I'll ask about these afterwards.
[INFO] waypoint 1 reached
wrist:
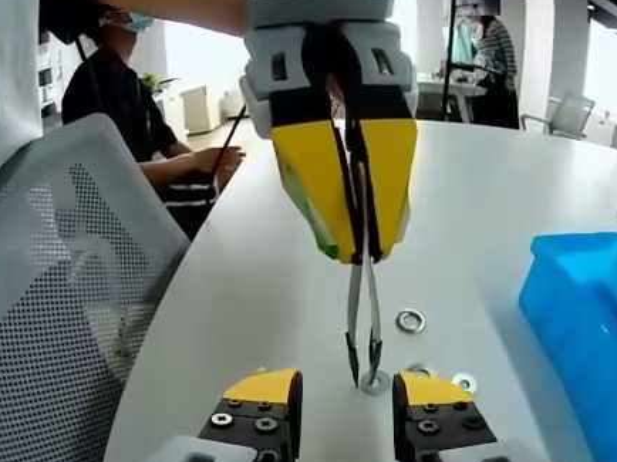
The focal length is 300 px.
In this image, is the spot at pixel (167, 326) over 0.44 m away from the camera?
no
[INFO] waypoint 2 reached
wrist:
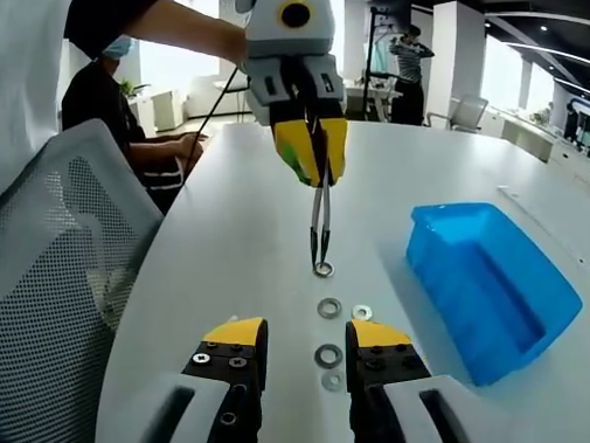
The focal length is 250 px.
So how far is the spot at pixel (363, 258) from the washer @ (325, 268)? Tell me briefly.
approx 0.04 m
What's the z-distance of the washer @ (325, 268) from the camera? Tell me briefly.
Depth: 0.22 m.
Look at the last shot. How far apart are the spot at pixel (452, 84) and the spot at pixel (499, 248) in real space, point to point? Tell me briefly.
Just about 4.24 m.
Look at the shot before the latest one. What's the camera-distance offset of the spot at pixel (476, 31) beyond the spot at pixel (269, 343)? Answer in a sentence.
The spot at pixel (476, 31) is farther by 1.14 m.
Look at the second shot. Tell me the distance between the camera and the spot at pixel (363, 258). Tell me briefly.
0.23 m.
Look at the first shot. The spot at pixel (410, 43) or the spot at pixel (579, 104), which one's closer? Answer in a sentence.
The spot at pixel (579, 104) is in front.
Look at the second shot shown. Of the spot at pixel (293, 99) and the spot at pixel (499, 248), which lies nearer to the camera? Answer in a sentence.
The closer one is the spot at pixel (293, 99).
